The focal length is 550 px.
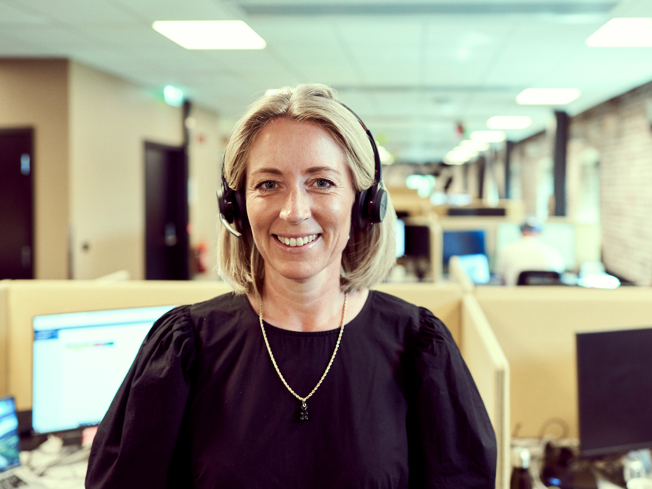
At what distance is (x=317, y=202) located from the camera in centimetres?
93

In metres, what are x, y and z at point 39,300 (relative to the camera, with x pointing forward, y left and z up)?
(1.74, 0.92, -0.18)

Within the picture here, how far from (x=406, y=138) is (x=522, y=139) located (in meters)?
2.63

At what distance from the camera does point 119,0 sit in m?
3.26

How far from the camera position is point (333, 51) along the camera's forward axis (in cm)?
454

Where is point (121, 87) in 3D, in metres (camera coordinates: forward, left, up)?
(5.55, 2.08, 1.60)

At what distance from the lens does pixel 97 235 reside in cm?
510

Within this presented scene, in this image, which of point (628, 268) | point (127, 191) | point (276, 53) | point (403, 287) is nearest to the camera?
point (403, 287)

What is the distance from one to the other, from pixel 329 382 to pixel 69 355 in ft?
2.97

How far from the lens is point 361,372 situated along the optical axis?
0.95 meters

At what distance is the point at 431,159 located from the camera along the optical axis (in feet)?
75.7

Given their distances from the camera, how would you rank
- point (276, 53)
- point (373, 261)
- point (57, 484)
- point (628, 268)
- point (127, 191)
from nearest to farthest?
point (373, 261), point (57, 484), point (276, 53), point (127, 191), point (628, 268)

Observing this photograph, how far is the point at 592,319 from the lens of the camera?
1.64 m

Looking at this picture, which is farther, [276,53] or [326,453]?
[276,53]

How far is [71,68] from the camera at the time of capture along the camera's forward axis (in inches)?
182

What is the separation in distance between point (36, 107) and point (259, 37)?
2.06 metres

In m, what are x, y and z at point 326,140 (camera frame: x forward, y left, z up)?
(0.93, 0.00, 0.18)

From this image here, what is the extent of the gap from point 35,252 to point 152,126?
2.16 meters

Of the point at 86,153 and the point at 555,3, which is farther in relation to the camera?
the point at 86,153

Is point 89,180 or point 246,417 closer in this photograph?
point 246,417

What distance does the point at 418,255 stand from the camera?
4.92 metres

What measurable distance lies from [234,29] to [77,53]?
5.04 feet

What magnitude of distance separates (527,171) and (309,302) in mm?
12579
